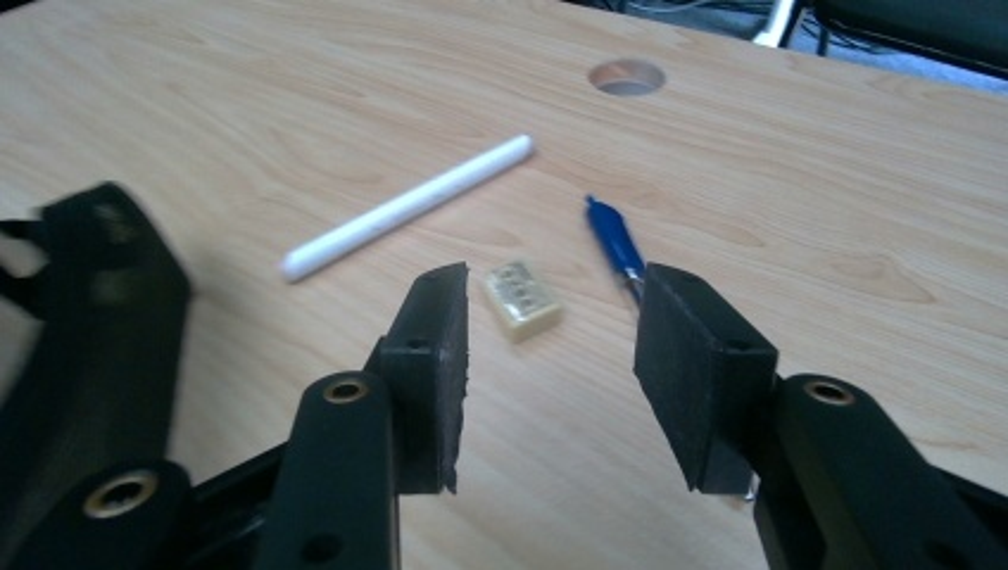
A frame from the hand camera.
measured depth of the eraser at <524, 300> (cm): 20.7
dist the white stick at <410, 207> to the black case at <84, 357> (cm): 14.4
the eraser at <524, 300> width estimate (cm): 2.4
dist the eraser at <524, 300> to the blue pen at <616, 238> (cm): 5.5
